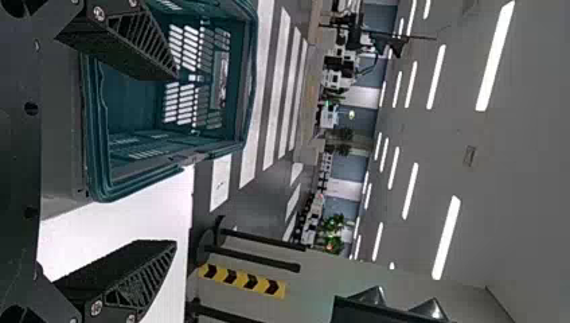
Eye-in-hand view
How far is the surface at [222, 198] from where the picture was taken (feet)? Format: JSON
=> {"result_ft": 9.4}
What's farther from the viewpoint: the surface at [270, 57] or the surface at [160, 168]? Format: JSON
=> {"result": "surface at [270, 57]"}
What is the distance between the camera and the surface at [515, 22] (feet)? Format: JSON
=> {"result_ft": 10.5}
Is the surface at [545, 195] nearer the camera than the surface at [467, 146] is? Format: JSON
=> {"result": true}
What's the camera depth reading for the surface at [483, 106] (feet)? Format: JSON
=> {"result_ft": 11.7}
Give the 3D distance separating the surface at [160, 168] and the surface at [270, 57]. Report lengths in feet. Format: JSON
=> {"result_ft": 12.0}
